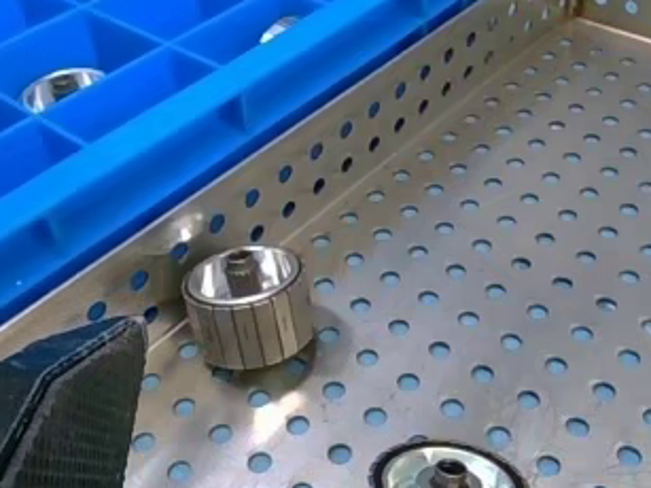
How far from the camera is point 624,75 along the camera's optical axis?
348 millimetres

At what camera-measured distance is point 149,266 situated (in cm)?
23.8

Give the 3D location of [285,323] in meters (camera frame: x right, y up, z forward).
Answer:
(-0.011, -0.022, 0.233)

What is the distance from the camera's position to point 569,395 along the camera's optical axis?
0.228 meters

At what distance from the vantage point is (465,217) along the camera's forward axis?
11.31 inches

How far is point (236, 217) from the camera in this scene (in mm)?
259

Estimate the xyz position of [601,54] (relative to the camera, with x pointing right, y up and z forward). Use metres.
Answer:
(0.119, 0.082, 0.363)

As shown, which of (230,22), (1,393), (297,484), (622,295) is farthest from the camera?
(230,22)

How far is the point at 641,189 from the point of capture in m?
0.294

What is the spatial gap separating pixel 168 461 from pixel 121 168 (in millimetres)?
79

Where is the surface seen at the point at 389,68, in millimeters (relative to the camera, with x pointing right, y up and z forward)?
(22, 60, 291)

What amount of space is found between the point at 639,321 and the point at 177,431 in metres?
0.137

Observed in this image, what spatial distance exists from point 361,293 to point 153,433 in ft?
0.251

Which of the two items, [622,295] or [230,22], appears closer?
[622,295]

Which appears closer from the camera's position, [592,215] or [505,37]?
[592,215]

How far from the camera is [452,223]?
28.5cm

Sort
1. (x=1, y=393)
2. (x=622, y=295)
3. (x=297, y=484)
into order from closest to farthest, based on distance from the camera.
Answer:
(x=1, y=393) < (x=297, y=484) < (x=622, y=295)

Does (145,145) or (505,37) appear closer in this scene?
(145,145)

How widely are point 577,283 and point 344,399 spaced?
3.32 inches

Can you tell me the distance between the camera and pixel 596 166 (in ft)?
0.994

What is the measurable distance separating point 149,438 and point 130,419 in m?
0.139

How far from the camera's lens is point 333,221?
11.39 inches
